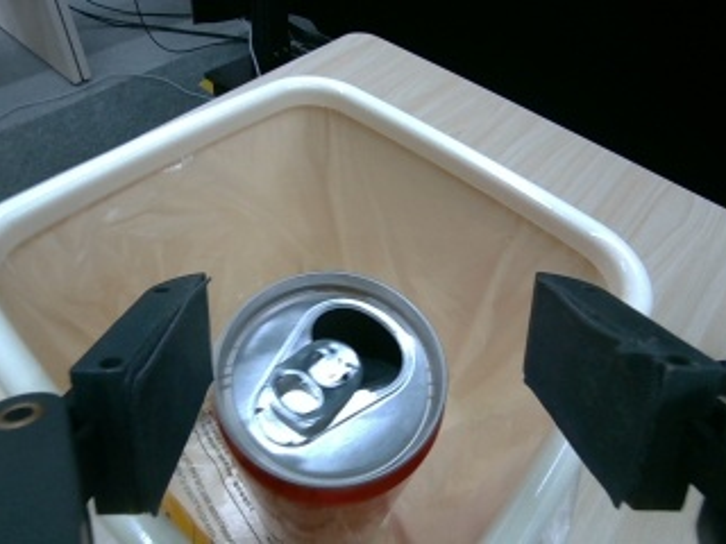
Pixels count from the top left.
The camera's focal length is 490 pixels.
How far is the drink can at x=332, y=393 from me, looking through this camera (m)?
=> About 0.111 meters.
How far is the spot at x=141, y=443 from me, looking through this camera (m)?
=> About 0.066 meters.
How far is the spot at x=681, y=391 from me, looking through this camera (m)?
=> About 0.068 meters.
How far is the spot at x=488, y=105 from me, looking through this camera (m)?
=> About 0.471 meters.
